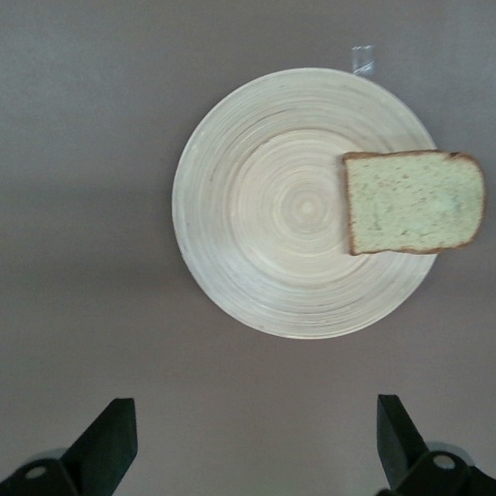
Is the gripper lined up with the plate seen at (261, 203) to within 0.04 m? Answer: no
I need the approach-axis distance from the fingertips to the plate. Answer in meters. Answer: 0.321 m.
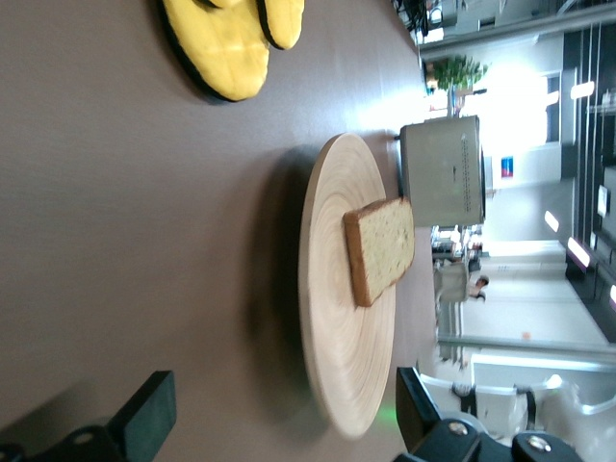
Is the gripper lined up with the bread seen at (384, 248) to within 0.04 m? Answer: no
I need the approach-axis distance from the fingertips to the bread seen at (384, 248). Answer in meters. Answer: 0.278 m.
